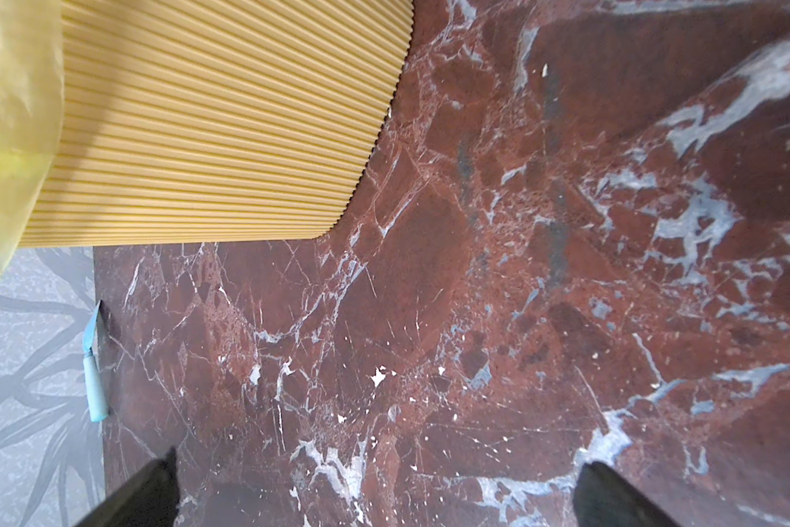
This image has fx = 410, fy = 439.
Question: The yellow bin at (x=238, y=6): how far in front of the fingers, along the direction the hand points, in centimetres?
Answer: ~14.2cm

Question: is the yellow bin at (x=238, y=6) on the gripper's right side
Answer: nope

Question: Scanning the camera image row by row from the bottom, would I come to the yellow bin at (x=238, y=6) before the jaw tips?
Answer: nope

